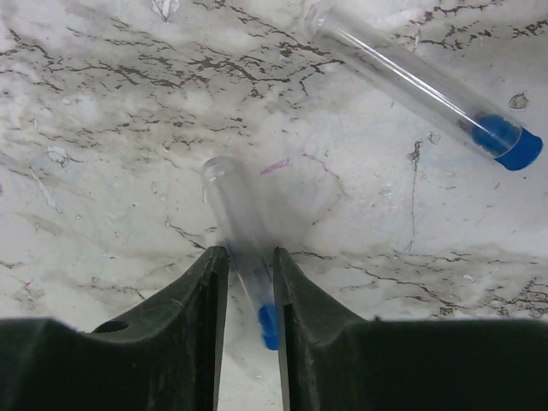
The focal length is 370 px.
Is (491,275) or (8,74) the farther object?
(491,275)

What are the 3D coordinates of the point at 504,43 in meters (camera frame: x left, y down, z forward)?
(-0.072, -0.051, 0.117)

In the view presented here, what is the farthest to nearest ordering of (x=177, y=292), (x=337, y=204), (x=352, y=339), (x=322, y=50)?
(x=337, y=204) > (x=322, y=50) > (x=177, y=292) > (x=352, y=339)

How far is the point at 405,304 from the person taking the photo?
158mm

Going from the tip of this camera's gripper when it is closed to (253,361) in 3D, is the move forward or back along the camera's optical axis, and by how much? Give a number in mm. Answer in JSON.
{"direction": "forward", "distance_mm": 26}

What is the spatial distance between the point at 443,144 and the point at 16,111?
154 mm

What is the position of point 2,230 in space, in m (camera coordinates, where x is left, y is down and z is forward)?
(0.115, 0.011, 0.153)

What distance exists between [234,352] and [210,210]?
2.89 inches

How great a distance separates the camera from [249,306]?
0.16 metres

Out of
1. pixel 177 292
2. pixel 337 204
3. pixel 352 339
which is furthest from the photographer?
pixel 337 204

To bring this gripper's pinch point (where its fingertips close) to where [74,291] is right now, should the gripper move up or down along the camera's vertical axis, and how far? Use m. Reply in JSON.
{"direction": "down", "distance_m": 0.019}

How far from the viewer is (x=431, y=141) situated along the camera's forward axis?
13.0cm

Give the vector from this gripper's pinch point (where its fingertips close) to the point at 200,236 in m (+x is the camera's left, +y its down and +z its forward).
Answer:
(0.020, -0.007, 0.001)

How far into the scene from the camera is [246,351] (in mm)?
173

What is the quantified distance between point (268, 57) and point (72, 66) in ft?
0.22

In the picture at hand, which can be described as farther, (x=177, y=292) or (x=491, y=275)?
(x=491, y=275)

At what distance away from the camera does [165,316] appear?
7.8 cm

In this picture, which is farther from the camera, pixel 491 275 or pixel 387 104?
pixel 491 275

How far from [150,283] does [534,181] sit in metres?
0.15

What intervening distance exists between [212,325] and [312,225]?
0.06 meters

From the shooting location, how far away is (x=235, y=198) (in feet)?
0.47

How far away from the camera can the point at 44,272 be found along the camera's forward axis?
0.16m

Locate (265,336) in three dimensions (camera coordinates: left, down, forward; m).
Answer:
(0.004, 0.058, 0.166)

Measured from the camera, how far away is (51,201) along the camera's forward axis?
0.480ft

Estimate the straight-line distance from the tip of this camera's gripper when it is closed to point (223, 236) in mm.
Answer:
13

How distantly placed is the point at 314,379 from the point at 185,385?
0.04 metres

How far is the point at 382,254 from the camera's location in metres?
0.15
